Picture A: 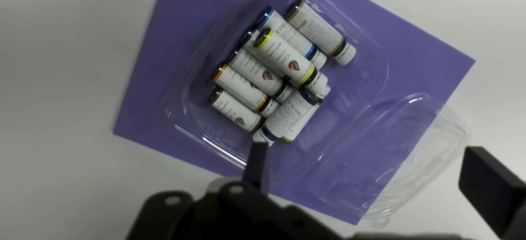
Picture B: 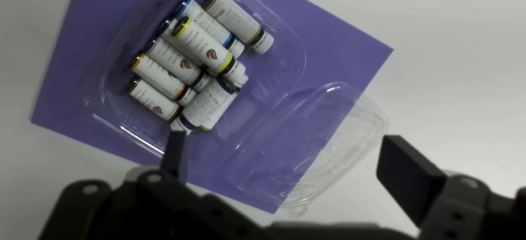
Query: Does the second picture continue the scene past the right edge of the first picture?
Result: Yes
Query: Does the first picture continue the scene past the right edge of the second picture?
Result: No
